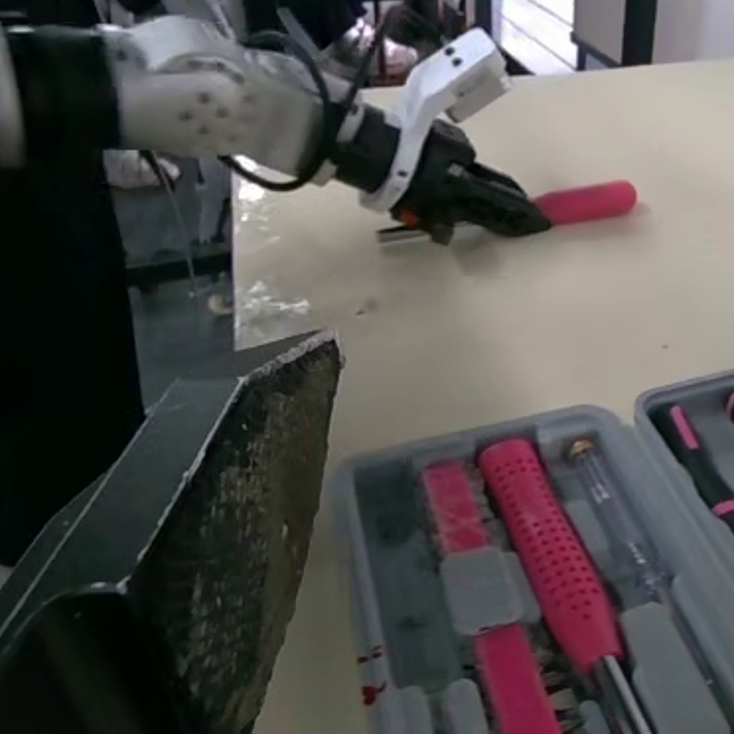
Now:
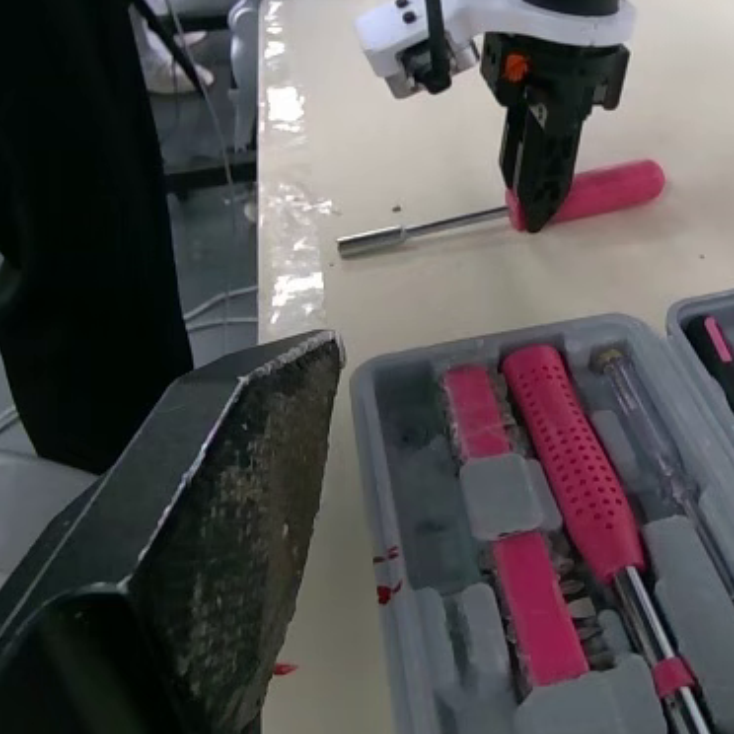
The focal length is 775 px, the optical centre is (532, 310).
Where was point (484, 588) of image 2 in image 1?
[467, 684]
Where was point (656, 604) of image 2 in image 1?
[635, 692]
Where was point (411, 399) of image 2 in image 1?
[390, 497]
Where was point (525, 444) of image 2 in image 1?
[503, 537]
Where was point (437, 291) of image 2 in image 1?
[412, 386]
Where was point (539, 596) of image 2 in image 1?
[521, 690]
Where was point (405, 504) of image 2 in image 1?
[387, 601]
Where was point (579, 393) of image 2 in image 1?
[553, 485]
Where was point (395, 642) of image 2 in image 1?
out of view
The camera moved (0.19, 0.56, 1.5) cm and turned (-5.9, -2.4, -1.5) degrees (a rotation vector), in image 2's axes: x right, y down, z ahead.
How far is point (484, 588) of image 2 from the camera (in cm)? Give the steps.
Same point in image 1: (467, 684)
Lens distortion: small
Without the rotation = (467, 684) rotated by (5.9, 2.4, 1.5) degrees = (493, 588)
Disparity in x = 493 − 484 = 9 px, too small to triangulate
Estimated depth ≈ 23.0 cm
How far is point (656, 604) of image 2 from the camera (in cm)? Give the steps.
Same point in image 1: (635, 692)
Lens distortion: small
Without the rotation = (635, 692) rotated by (5.9, 2.4, 1.5) degrees = (654, 602)
Disparity in x = 654 − 656 = -2 px, too small to triangulate
Estimated depth ≈ 22.8 cm
